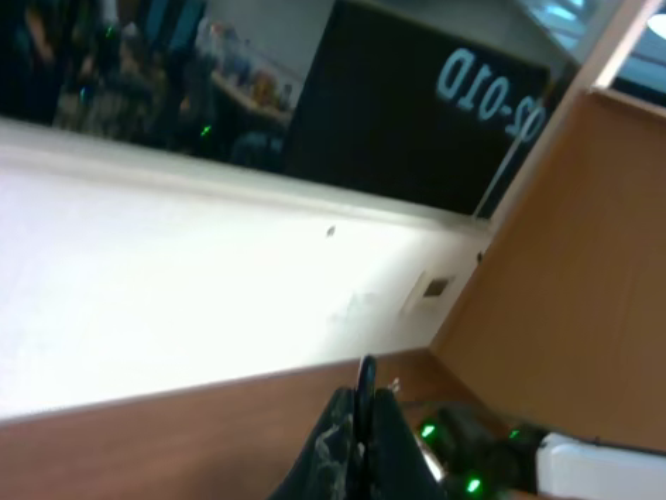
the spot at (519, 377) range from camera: 111 cm
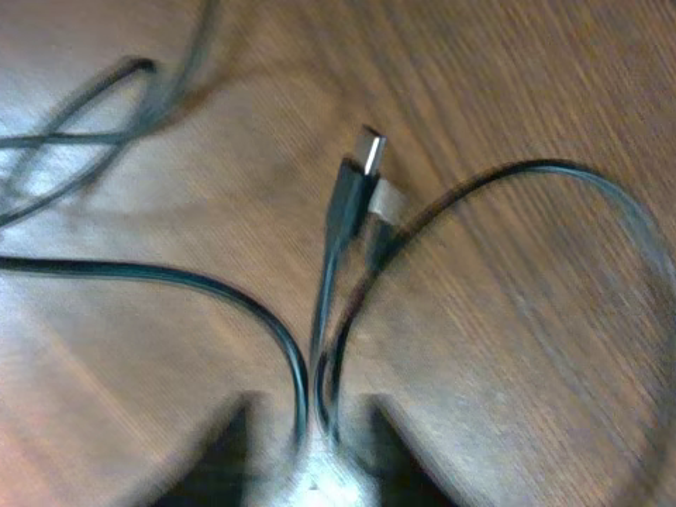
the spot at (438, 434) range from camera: 20 cm
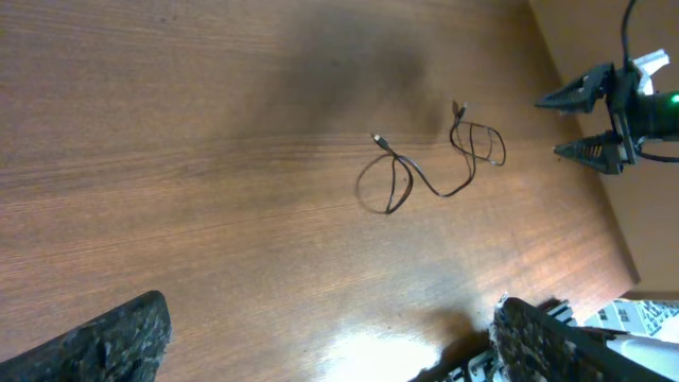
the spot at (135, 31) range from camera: 40 cm
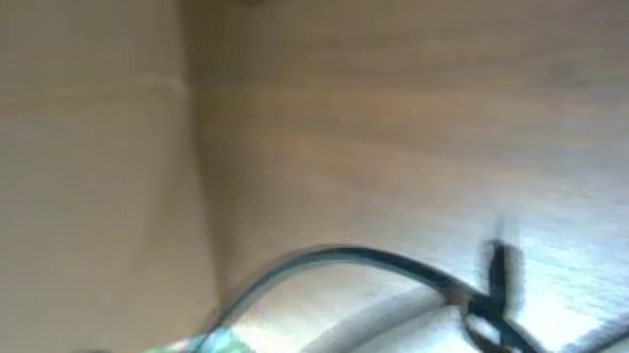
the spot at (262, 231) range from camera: 80 cm
